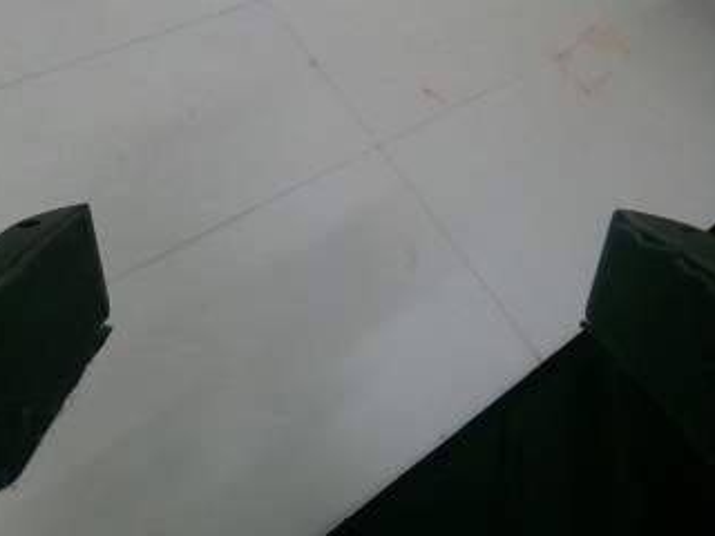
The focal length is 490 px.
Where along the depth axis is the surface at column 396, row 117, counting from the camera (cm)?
approx. 21.6 centimetres
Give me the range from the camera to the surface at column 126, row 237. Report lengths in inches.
approx. 6.6 inches
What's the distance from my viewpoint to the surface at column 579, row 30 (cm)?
approx. 26.6 centimetres
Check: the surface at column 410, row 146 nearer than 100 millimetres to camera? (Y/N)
N
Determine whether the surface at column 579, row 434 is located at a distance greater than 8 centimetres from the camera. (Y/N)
Y
